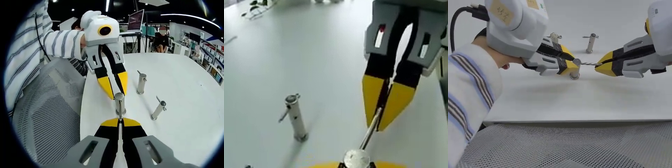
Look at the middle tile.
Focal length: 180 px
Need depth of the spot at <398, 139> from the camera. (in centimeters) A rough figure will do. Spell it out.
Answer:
twenty centimetres
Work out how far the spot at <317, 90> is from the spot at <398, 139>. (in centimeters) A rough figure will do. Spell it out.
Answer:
fourteen centimetres
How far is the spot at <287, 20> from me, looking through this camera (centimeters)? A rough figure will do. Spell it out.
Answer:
fifty-eight centimetres
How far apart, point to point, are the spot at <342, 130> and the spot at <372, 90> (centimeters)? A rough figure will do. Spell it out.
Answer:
eight centimetres
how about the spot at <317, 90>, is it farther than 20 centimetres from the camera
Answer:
yes
